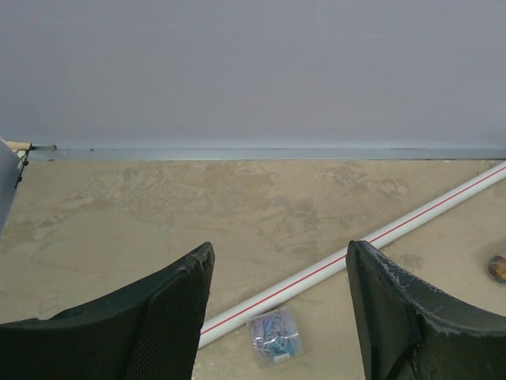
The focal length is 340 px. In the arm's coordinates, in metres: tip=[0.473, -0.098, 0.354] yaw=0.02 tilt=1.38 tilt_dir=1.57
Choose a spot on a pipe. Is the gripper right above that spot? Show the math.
Pipe: pixel (291, 286)
Where the gripper would land: (270, 344)
Error right in the picture ≈ 0.024 m
Error up in the picture ≈ 0.074 m
Picture right, in the arm's axes = (cos(yaw), sin(yaw)) = (cos(0.02), sin(0.02)) = (1.000, 0.020)
Picture up, in the arm's axes = (-sin(yaw), cos(yaw)) = (-0.020, 1.000)
Move = error right × picture right + error up × picture up = 0.024 × (1.000, 0.020) + 0.074 × (-0.020, 1.000) = (0.023, 0.074) m
Goal = tip + move = (0.473, -0.098) + (0.023, 0.074) = (0.496, -0.024) m
Length of the move = √(0.023² + 0.074²) = 0.077 m
Lined up (within 0.02 m)? 0.077 ≥ 0.02, so no
